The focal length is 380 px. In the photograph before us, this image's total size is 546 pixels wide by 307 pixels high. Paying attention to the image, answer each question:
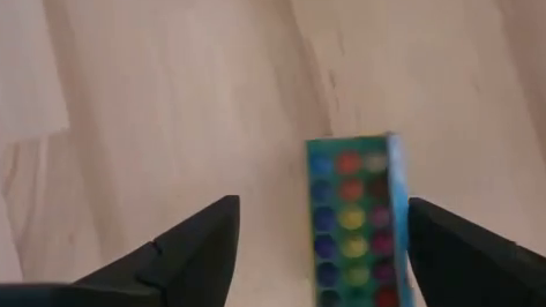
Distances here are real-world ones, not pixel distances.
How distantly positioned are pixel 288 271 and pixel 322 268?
0.107 metres

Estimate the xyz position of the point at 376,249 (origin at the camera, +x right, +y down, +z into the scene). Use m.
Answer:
(0.029, 0.026, 0.101)

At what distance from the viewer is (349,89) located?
0.206m

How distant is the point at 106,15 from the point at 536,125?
0.249m

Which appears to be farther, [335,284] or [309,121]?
[309,121]

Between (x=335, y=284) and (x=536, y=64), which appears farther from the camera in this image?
(x=536, y=64)

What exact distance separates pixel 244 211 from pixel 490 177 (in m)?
0.136

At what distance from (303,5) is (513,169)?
0.148 meters

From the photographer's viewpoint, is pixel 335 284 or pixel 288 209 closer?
pixel 335 284

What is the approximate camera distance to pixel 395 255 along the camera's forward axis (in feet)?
0.331

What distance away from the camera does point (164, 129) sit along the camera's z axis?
0.213 metres

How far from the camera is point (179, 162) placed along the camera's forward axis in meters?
0.211

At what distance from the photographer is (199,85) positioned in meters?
0.212

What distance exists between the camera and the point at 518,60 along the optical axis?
0.200 metres

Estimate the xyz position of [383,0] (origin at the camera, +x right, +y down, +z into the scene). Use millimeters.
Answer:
(63, -86, 207)

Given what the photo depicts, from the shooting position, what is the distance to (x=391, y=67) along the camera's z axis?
8.07 inches

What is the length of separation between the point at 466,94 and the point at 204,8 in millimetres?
155

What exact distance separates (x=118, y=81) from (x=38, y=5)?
6.6cm

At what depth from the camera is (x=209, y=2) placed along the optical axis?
214 mm

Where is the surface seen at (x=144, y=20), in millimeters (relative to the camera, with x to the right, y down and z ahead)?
(-73, -76, 216)

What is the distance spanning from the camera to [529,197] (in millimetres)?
197
